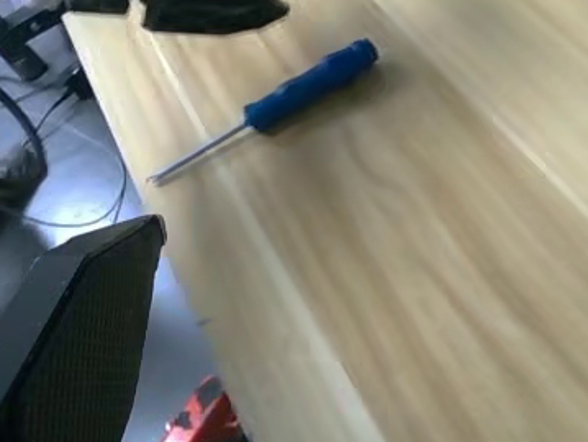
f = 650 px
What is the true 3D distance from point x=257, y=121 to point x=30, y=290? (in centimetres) 29.7 centimetres.
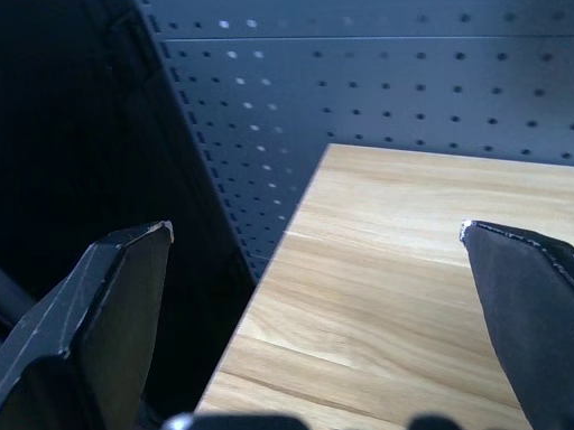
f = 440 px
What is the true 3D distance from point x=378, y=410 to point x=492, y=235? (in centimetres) 15.7 centimetres.
